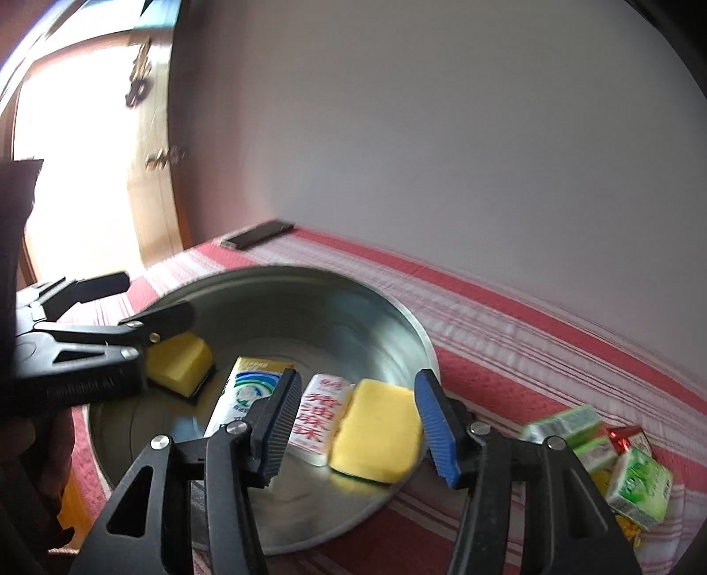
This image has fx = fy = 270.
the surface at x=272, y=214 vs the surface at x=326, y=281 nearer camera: the surface at x=326, y=281
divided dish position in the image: divided dish not visible
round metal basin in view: yes
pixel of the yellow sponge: x=375, y=428
